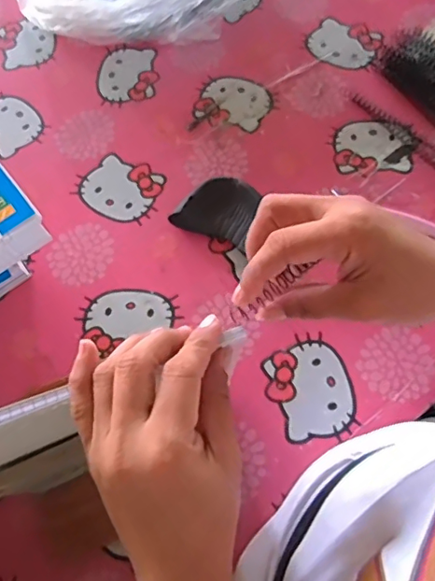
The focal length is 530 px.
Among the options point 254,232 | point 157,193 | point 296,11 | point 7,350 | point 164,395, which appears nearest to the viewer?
point 164,395

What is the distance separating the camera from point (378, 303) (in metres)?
0.281

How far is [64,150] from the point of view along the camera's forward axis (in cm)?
55.5

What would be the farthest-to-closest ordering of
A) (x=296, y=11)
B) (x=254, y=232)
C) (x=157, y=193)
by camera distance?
1. (x=296, y=11)
2. (x=157, y=193)
3. (x=254, y=232)

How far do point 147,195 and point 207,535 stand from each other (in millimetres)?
360

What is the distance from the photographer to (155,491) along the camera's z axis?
0.782ft

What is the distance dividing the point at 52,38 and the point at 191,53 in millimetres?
173

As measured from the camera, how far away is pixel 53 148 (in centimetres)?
55.7

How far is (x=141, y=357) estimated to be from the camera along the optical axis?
25.7 cm

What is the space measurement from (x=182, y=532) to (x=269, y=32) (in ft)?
1.846

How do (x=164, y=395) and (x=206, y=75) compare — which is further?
(x=206, y=75)

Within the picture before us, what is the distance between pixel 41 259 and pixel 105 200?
0.289 feet

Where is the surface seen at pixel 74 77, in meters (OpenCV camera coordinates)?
(-0.169, -0.251, 0.586)

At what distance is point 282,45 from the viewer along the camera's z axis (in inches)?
23.83

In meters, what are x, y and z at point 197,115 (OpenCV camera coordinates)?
(-0.023, -0.197, 0.572)

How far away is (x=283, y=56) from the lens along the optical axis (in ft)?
1.967

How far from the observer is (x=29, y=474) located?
361 millimetres

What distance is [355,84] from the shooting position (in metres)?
0.585

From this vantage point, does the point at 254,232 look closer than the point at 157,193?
Yes

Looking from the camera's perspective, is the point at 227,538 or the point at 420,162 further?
the point at 420,162

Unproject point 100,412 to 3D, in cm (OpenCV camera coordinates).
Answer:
(-5.7, 5.7, 25.9)

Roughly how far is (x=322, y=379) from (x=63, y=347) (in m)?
0.236

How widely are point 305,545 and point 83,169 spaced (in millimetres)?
399
